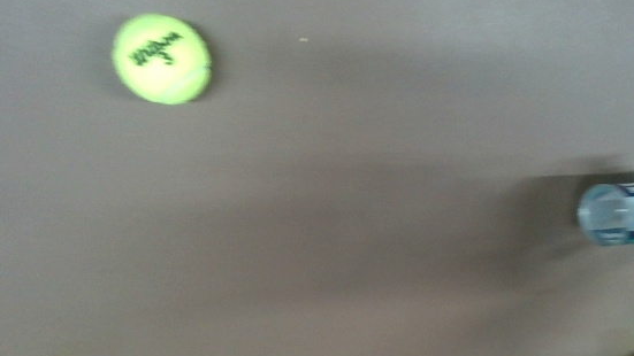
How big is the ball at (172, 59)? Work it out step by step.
Actual size ≈ 7.1 cm
Opposite edges: (113, 59), (209, 59)
Size in pixels = 209 - 113 = 96 px
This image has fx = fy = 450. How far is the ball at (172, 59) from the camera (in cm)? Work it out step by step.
Distance from the camera = focal length * actual size / size in pixels = 450 * 7.1 / 96 = 33.3 cm
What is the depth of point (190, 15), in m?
0.38
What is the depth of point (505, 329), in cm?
66.5
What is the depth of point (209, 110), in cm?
41.8
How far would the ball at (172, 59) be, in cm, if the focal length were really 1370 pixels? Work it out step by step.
Distance from the camera = focal length * actual size / size in pixels = 1370 * 7.1 / 96 = 101.3 cm
